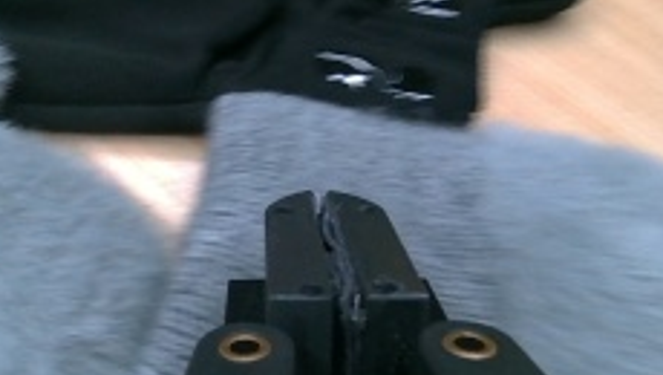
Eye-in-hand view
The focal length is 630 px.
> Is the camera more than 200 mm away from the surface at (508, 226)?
no
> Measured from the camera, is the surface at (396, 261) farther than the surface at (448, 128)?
no
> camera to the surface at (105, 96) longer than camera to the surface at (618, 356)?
yes
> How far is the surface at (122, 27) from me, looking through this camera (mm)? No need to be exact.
160
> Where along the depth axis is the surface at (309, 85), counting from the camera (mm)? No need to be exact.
160
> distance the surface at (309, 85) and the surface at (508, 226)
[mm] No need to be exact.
59
